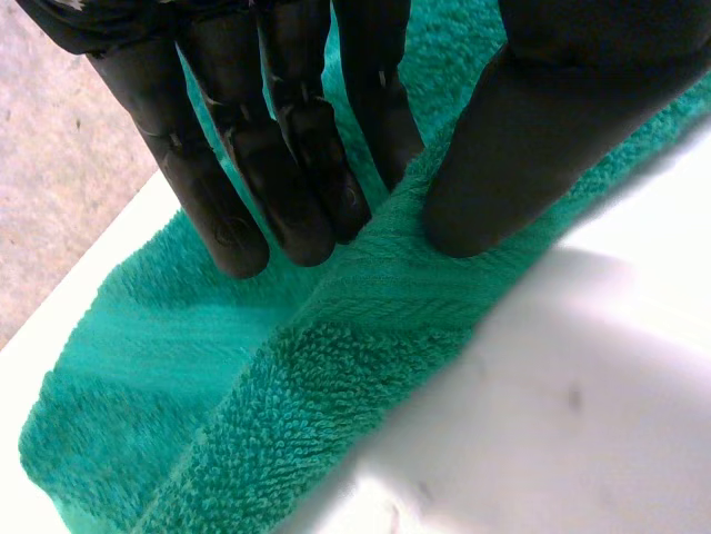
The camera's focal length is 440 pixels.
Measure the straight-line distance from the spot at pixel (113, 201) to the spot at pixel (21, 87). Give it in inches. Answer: Roughly 6.0 inches in a straight line.
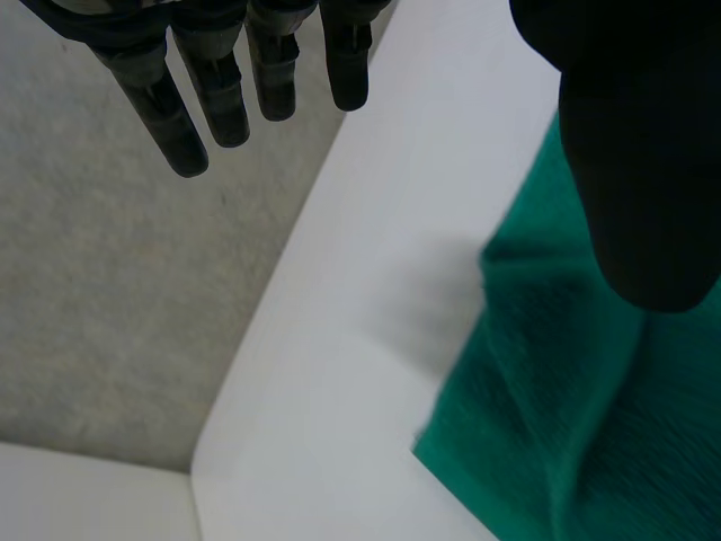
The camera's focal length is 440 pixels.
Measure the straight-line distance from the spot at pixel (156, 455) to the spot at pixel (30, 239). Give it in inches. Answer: Roughly 12.3 inches in a straight line.
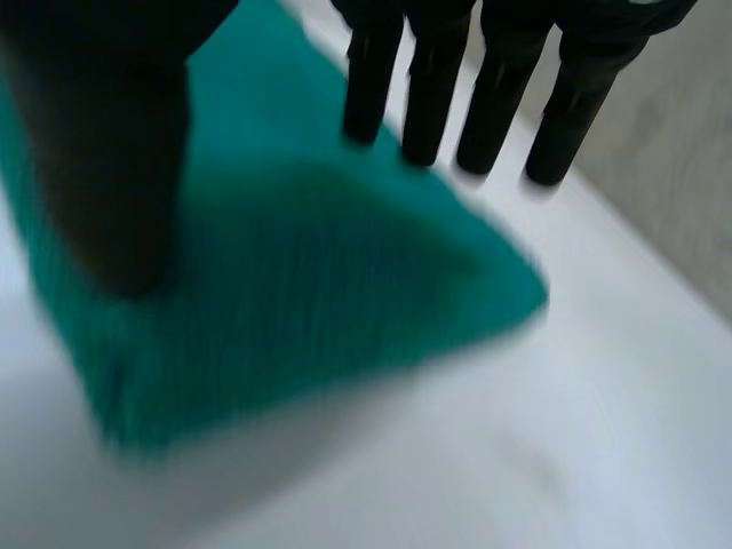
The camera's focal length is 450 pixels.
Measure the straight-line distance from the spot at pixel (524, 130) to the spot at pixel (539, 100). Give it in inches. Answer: Roughly 2.8 inches in a straight line.
